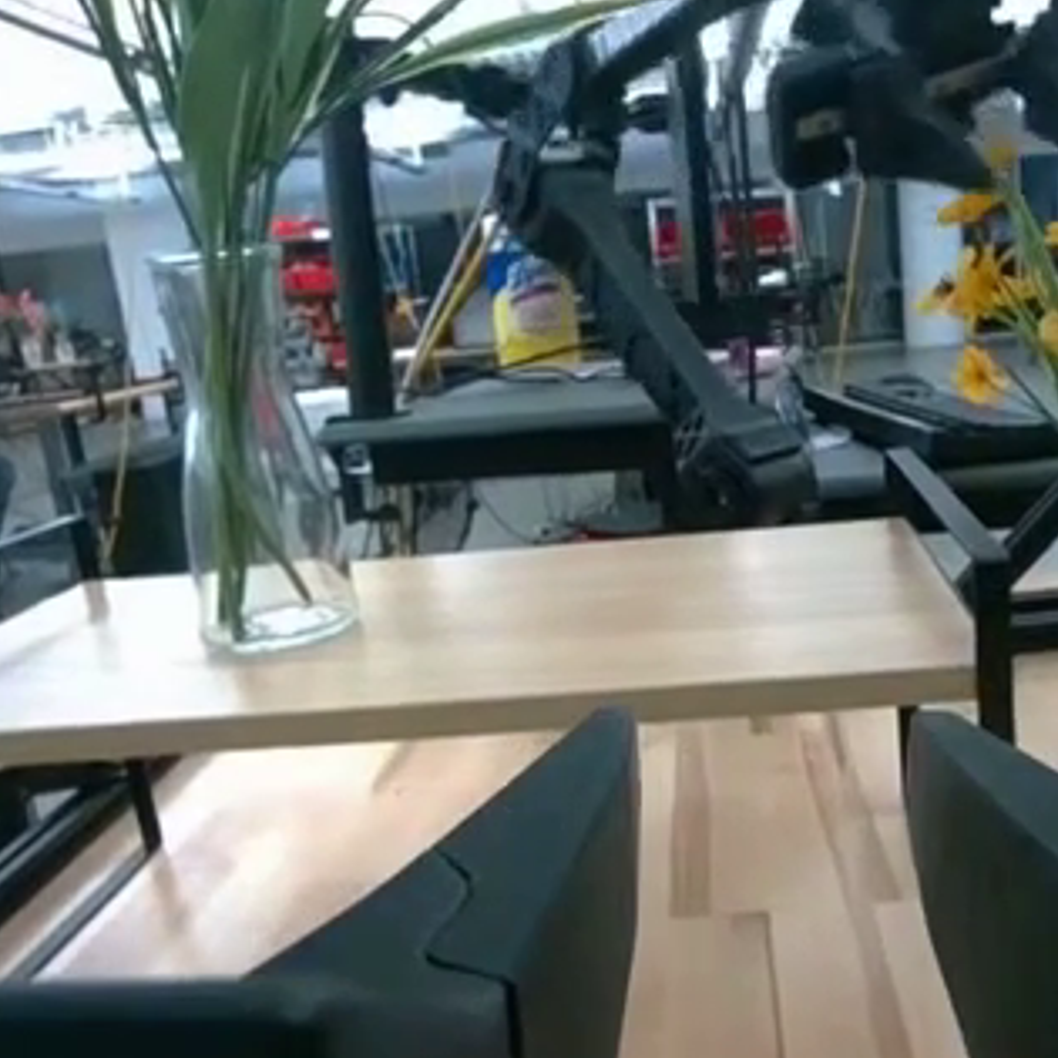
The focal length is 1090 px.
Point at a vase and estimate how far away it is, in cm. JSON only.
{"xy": [260, 485], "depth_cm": 39.7}
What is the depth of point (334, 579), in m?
0.42
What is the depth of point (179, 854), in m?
0.57
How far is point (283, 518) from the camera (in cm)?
40.2
